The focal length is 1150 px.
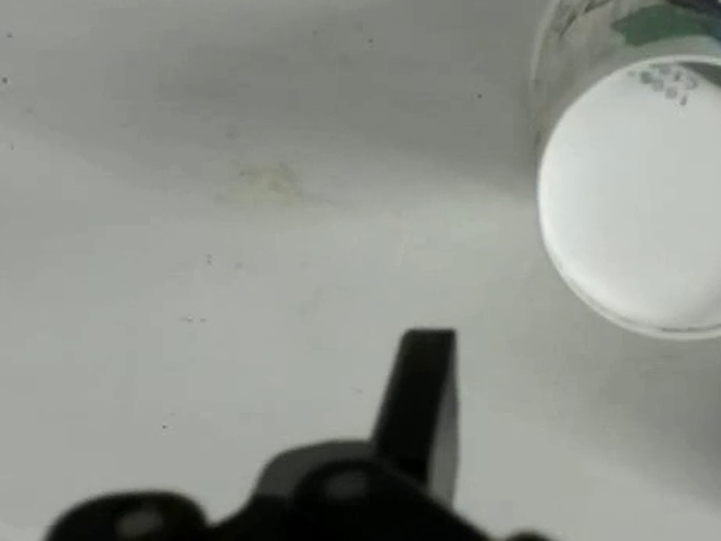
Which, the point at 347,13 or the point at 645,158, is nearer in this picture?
the point at 645,158

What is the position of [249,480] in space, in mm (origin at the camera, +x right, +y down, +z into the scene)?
(-41, 81, 457)

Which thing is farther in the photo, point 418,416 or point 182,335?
point 182,335

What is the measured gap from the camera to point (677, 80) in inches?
9.30

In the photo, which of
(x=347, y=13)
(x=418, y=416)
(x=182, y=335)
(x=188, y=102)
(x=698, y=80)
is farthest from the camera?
(x=182, y=335)

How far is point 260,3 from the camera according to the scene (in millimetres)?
385

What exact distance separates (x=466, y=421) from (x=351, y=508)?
1.031 feet

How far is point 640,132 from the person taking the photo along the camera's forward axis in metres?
0.244

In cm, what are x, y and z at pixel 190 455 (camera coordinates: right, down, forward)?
(-6.4, 7.2, 45.9)

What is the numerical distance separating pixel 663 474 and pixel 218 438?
0.557 feet

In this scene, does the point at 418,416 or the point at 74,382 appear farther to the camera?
the point at 74,382

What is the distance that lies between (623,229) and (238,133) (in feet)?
0.606

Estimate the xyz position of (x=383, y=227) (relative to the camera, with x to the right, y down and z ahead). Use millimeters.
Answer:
(9, -15, 403)

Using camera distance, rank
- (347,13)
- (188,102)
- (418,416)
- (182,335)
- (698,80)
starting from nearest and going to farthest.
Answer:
(418,416) < (698,80) < (347,13) < (188,102) < (182,335)

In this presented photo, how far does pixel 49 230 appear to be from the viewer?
437 mm

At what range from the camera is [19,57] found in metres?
0.414

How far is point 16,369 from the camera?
46.3cm

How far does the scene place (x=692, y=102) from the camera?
9.34 inches

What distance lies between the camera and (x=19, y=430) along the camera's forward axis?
18.66 inches

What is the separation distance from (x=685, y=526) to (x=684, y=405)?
0.051 m

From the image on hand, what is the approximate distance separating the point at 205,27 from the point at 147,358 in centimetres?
12.9

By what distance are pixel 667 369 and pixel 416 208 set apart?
4.15 inches

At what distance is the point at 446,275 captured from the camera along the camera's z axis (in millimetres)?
405
